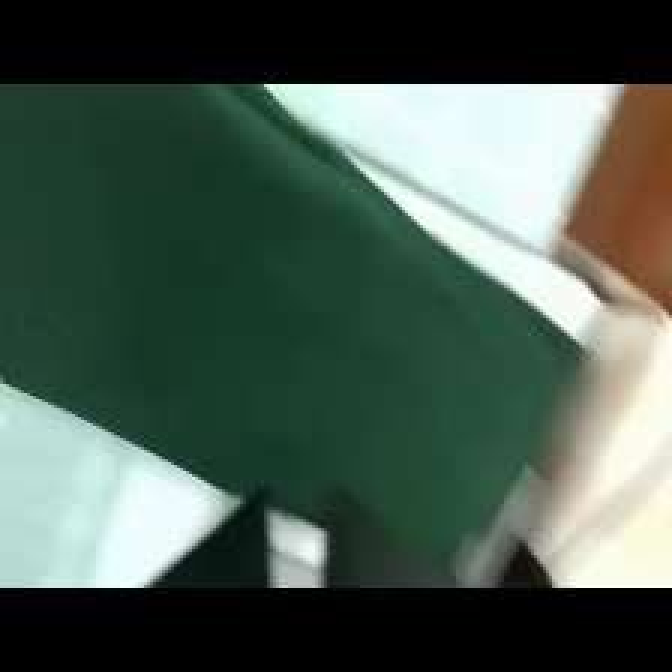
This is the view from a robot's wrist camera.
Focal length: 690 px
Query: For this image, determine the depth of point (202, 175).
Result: 33.6 cm, roughly.
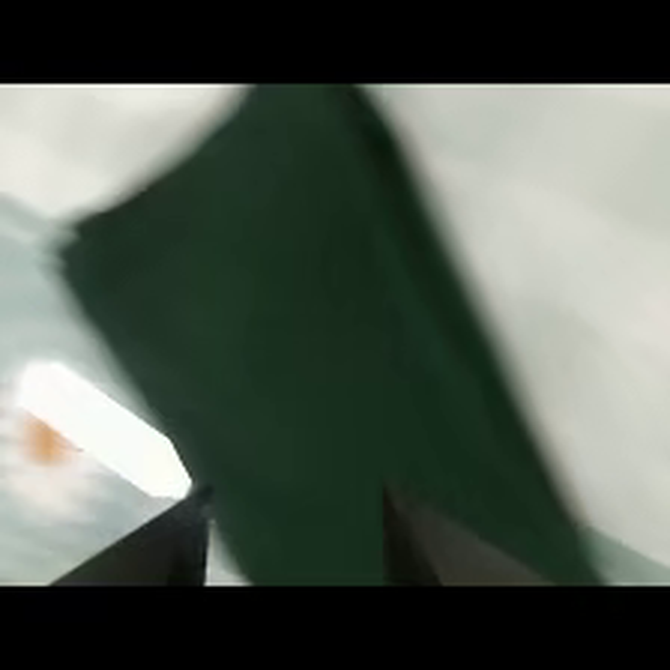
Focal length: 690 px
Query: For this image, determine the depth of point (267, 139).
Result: 35.1 cm, roughly.
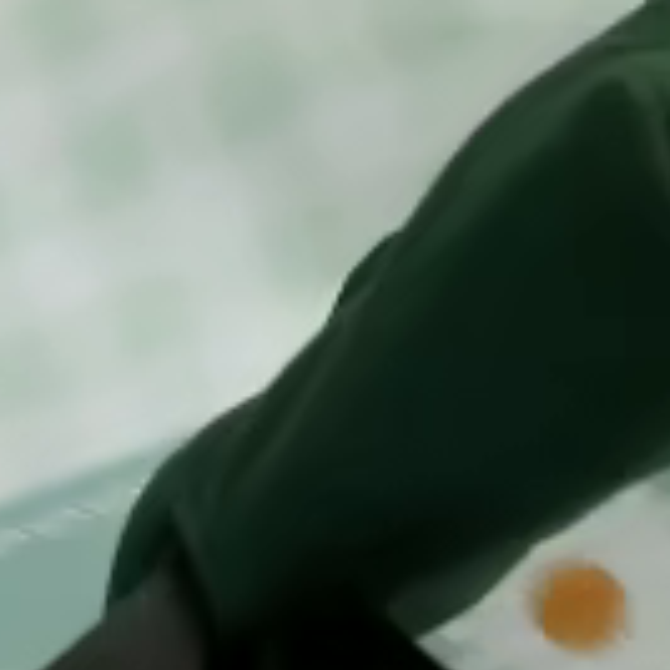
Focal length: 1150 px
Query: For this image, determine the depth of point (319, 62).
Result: 53.5 cm, roughly.
